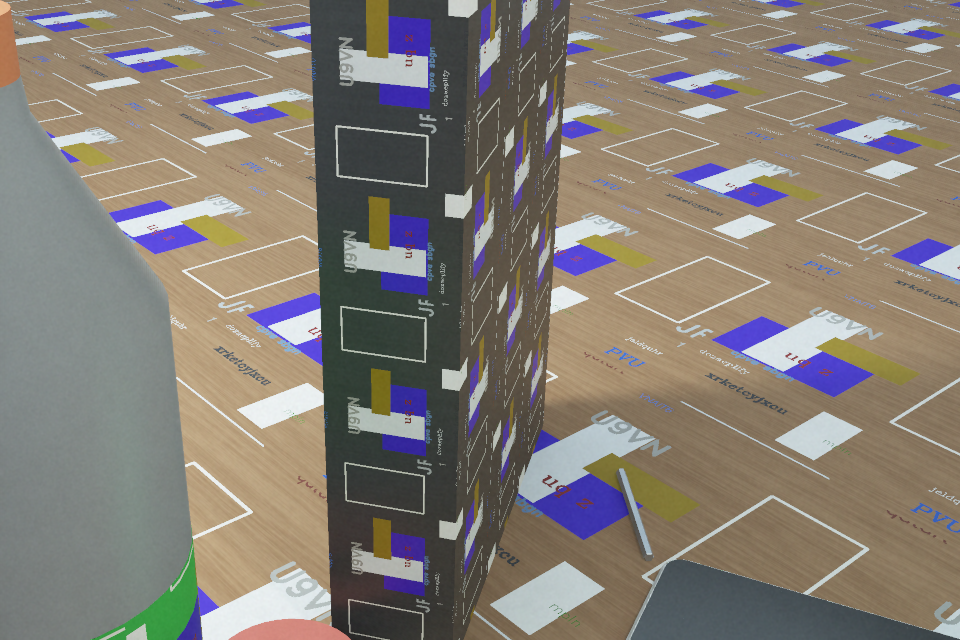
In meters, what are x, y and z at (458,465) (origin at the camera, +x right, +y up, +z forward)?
(-0.009, -0.058, 0.476)

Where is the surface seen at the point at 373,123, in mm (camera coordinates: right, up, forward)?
(-37, 69, 417)

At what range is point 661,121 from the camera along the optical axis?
1231mm

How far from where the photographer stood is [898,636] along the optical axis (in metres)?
0.540

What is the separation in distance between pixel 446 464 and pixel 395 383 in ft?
0.131

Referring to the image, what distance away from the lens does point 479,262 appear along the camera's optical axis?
462 millimetres

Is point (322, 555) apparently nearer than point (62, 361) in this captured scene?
No

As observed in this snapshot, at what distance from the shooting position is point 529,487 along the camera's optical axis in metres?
0.648

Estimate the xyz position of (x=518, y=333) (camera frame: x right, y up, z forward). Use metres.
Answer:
(0.019, -0.006, 0.573)

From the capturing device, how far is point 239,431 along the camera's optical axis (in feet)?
2.260

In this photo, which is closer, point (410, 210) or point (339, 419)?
point (410, 210)

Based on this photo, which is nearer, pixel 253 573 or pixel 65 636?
pixel 65 636

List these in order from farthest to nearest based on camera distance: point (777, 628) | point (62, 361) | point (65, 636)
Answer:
point (777, 628) > point (65, 636) > point (62, 361)

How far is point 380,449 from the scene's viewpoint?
1.572 ft

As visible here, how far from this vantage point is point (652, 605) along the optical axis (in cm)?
55.4

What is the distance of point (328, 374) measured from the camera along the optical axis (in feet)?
1.539

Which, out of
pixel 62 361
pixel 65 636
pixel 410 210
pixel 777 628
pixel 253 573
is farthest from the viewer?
pixel 253 573

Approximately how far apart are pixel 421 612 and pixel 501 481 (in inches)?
3.63

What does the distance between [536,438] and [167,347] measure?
39.0 cm

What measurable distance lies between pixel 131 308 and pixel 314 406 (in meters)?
0.420

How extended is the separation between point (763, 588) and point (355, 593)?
19.5cm

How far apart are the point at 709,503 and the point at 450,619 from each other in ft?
0.624

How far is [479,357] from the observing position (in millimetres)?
488
